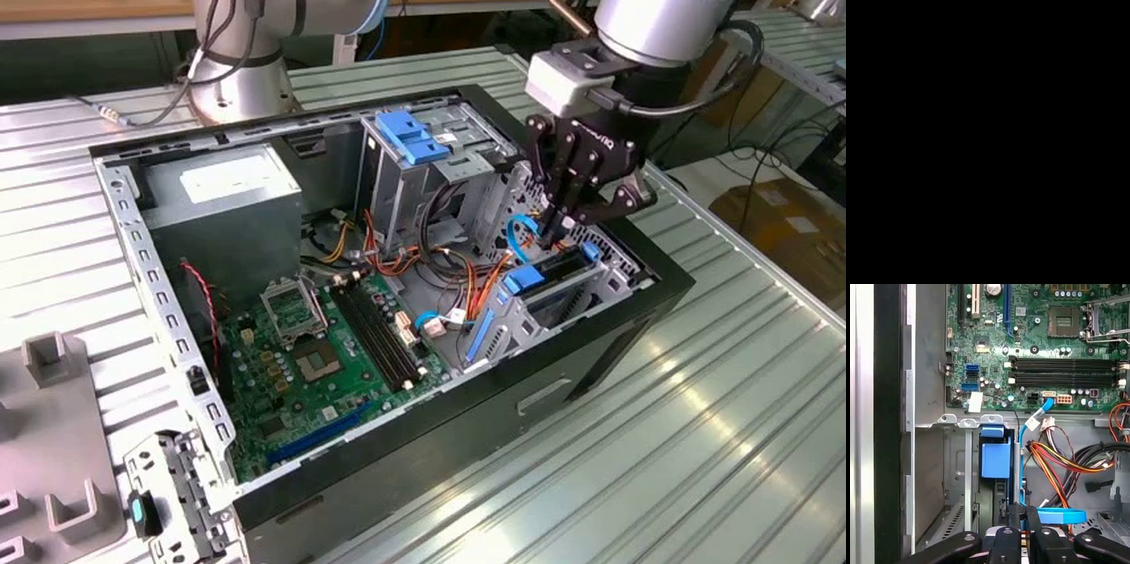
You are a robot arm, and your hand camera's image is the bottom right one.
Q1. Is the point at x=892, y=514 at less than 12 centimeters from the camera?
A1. no

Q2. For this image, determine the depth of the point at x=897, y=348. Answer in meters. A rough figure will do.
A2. 0.17 meters

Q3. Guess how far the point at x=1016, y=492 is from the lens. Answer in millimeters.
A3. 188 millimeters

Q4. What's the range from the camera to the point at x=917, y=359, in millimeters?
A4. 245 millimeters

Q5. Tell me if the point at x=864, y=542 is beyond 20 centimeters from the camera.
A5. yes

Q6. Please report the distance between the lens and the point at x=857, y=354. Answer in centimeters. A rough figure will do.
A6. 36 centimeters

